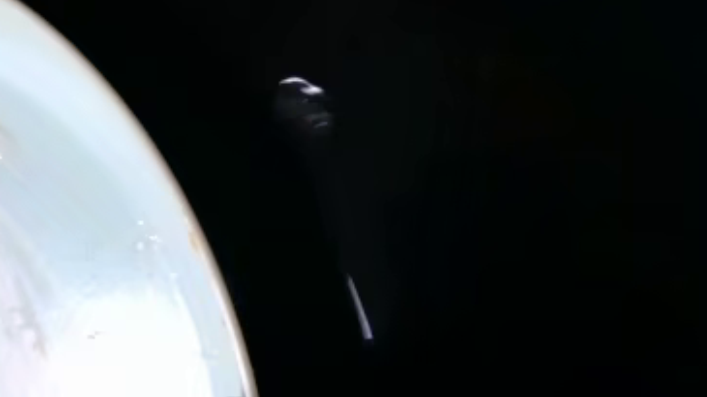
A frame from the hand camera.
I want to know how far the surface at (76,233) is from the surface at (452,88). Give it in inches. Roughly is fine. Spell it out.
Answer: Three inches
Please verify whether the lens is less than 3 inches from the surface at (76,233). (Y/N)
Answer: N
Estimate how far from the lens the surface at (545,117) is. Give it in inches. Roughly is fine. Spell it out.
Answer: Four inches
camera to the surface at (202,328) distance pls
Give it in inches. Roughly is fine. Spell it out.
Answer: Four inches
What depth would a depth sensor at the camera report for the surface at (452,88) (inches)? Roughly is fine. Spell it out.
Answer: Four inches
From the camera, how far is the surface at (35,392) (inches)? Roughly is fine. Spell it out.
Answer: Four inches
